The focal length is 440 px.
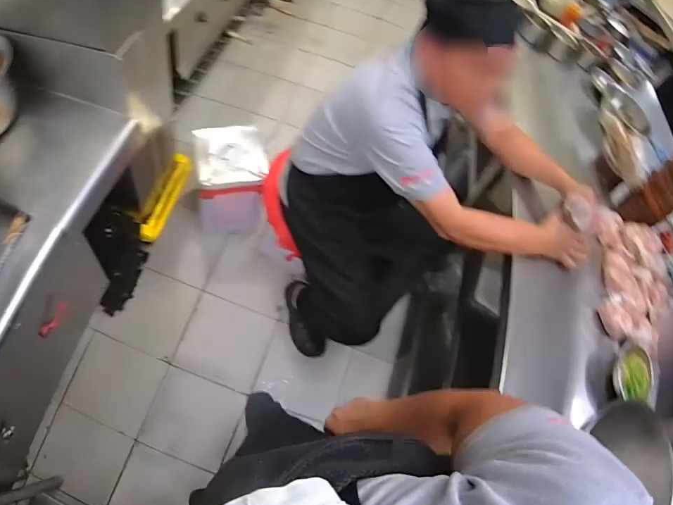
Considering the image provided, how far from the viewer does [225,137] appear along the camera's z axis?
1442 millimetres

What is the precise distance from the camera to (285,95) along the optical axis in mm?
2131

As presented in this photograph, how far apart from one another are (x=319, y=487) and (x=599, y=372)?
2.985ft

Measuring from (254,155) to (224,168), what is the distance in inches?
4.68

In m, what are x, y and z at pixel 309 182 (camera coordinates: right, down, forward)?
(-0.070, -0.184, 1.136)

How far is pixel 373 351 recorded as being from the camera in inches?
66.38

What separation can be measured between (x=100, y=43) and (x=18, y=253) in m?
0.50

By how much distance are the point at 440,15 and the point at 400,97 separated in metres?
0.19

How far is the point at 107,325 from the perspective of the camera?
1.41m

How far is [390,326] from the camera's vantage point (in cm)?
167.9

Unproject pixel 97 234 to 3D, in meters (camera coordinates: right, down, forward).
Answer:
(-0.809, -0.058, 1.323)

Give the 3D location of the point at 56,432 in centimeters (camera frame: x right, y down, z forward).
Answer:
(-98.4, 68.3, 124.3)

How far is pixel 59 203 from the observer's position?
2.599 ft

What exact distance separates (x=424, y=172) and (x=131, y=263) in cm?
109.4

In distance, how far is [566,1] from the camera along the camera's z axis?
4.986ft

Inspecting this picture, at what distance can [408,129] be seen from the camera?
2.724 ft

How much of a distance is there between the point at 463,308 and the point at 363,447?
944 millimetres

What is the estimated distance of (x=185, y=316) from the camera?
1538mm
